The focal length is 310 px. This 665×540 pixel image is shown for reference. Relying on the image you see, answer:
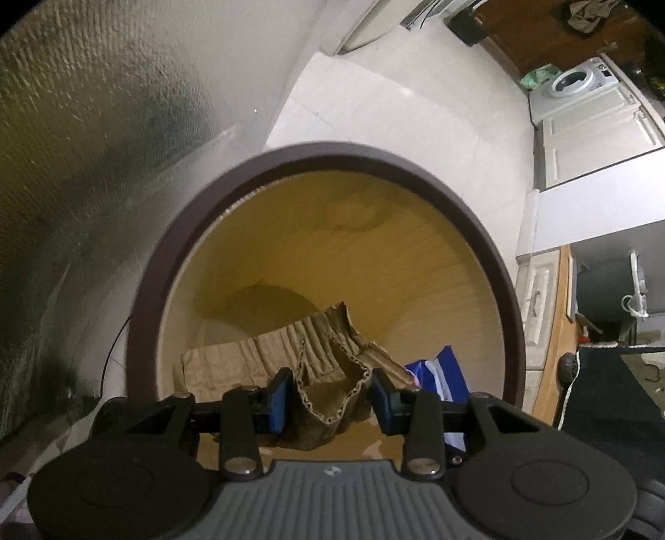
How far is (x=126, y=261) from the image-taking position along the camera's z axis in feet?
1.112

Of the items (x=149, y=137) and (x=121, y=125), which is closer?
(x=121, y=125)

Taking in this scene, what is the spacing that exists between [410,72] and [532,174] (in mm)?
918

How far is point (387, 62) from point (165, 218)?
1137 mm

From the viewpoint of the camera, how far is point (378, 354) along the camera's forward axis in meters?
0.170

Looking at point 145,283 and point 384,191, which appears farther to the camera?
point 384,191

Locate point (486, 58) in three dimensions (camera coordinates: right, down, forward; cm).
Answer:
(115.4, -182.4, 154.8)

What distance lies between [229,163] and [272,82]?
0.483 feet

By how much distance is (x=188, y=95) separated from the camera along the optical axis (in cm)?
18.4

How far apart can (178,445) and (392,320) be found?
0.860ft

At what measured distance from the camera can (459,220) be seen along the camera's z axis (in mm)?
197

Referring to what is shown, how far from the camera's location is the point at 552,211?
1.072 m

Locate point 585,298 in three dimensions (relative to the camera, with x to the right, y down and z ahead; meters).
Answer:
(0.895, -0.014, 0.827)

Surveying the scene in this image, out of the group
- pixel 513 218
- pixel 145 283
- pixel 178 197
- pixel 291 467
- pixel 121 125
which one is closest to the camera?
pixel 291 467

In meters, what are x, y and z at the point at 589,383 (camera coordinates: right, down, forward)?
(0.766, 0.238, 0.661)

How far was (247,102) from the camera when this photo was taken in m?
0.277

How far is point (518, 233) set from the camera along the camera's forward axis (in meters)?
1.162

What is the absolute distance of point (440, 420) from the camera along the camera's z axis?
81 millimetres

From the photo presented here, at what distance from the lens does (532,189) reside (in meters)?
1.331

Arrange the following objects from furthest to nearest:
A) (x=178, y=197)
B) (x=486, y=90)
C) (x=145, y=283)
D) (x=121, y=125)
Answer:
(x=486, y=90) → (x=178, y=197) → (x=121, y=125) → (x=145, y=283)

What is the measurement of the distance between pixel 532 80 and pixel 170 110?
9.651 feet

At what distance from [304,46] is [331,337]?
1.063ft

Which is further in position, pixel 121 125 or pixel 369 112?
pixel 369 112
